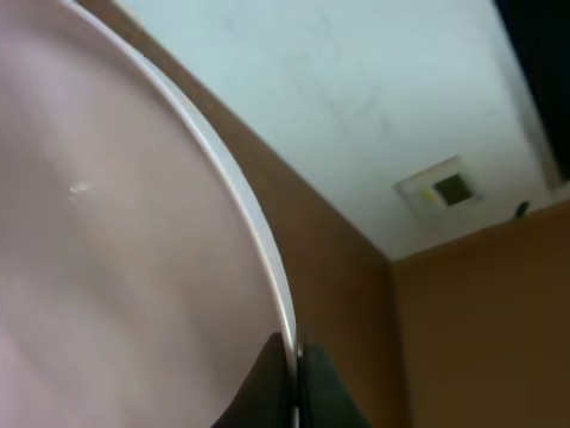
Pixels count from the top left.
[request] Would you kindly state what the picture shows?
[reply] The picture shows a close view of a pale, plate-like object with a curved rim at the dark tips of a gripper, with brown surfaces and a pale wall behind it.
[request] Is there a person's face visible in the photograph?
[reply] No, no person's face is visible.
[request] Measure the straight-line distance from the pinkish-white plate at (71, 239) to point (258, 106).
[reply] 54.3 centimeters.
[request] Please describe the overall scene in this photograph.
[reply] A large, pale pinkish-white object with a curved rim fills the left side of the view, and the dark tips of a gripper meet its edge near the bottom. Behind it are brown surfaces and a pale wall bearing a small square fitting that resembles a switch or socket. The view is tilted and the background is somewhat blurred.
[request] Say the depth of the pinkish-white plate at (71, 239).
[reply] 12.2 centimeters.
